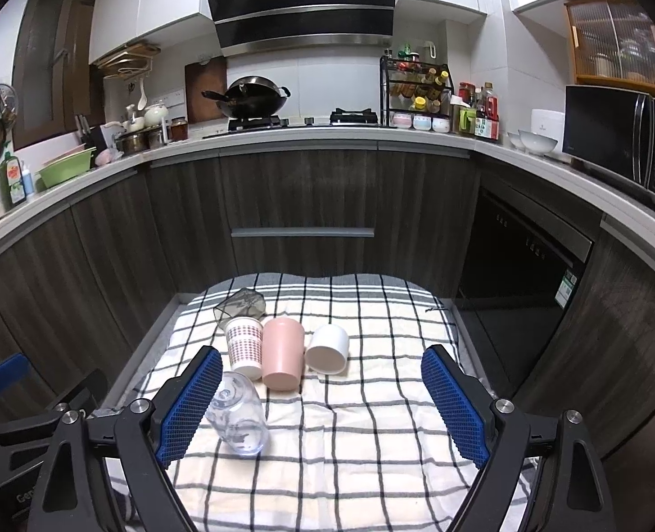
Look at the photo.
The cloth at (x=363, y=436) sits 34 centimetres from the camera.
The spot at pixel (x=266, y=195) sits 103 centimetres from the camera.
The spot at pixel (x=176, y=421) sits 7 centimetres from the camera.
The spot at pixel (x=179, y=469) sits 27 centimetres from the camera.
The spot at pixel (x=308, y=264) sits 118 centimetres from the camera.
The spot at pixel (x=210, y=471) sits 28 centimetres from the camera.
